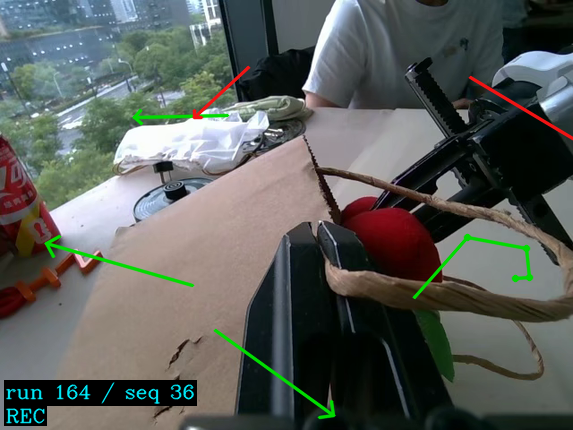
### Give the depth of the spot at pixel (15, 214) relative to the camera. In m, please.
approx. 0.406 m

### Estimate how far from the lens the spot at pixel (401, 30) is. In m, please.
approx. 0.788 m

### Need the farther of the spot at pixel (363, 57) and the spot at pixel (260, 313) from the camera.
the spot at pixel (363, 57)

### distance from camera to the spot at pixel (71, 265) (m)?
approx. 0.403 m

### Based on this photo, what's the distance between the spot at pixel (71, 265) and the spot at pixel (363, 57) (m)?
approx. 0.722 m

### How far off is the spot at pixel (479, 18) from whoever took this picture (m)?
approx. 0.813 m

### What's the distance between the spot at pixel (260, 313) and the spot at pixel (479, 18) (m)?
approx. 1.001 m

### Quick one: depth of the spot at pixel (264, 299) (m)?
approx. 0.063 m

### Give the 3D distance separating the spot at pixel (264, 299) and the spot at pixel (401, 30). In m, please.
approx. 0.886 m

